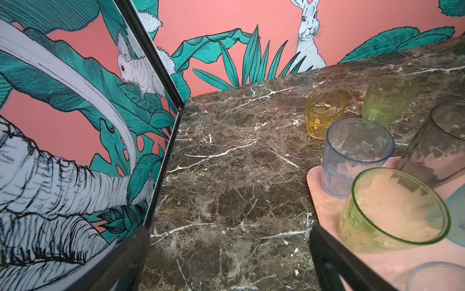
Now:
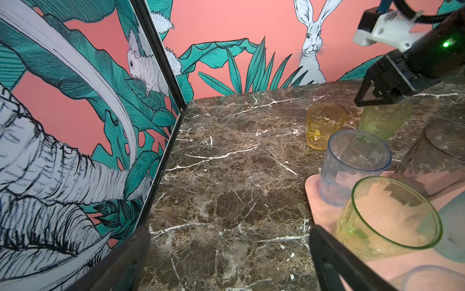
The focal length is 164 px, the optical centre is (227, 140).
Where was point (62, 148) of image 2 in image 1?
[58, 162]
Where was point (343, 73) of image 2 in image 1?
[344, 54]
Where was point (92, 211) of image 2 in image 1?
[96, 220]
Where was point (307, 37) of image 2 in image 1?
[303, 21]
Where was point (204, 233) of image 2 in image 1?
[207, 233]
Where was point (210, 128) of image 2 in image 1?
[208, 126]
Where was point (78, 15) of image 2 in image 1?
[61, 24]
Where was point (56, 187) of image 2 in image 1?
[57, 201]
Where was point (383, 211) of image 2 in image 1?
[388, 202]
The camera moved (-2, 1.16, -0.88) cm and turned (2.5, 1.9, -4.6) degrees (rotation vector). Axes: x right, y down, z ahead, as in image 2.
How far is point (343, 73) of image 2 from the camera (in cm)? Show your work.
In image 1: (344, 54)
Lens distortion: small, but non-square pixels can throw off triangulation
Estimated depth ≈ 62.4 cm
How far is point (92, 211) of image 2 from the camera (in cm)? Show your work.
In image 1: (96, 220)
Lens distortion: small, but non-square pixels can throw off triangulation
Estimated depth ≈ 32.8 cm
